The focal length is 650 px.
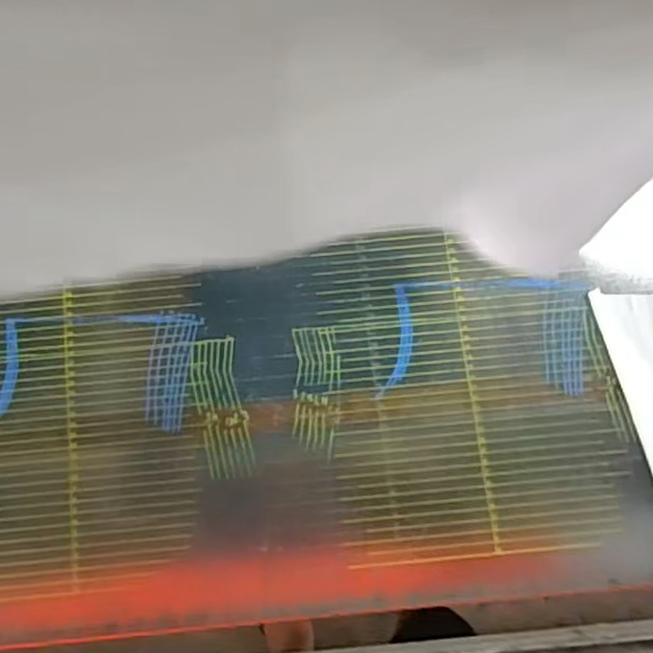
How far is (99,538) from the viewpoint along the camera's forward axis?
2.017 feet

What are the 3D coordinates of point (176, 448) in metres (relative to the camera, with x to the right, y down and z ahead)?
(-0.148, 0.116, 0.630)

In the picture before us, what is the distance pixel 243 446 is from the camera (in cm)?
63.9

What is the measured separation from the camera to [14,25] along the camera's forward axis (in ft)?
1.580

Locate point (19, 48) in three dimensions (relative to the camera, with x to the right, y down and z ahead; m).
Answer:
(-0.256, -0.232, 0.492)

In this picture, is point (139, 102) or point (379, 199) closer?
point (139, 102)

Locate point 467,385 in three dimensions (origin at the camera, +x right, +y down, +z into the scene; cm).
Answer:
(13.4, 5.4, 67.0)

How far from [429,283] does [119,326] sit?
320 millimetres

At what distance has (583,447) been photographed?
681 mm

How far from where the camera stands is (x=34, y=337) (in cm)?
62.8

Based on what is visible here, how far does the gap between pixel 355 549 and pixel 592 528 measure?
225 mm

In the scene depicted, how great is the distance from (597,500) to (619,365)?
132 millimetres

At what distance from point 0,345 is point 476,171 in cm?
48.9

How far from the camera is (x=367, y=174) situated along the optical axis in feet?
1.989

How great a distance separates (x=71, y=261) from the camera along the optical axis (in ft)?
1.934

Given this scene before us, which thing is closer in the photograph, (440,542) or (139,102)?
(139,102)

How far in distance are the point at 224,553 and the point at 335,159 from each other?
384 millimetres

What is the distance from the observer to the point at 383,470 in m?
0.656

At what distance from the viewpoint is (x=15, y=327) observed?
0.626 m

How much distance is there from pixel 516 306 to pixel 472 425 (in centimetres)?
12.8
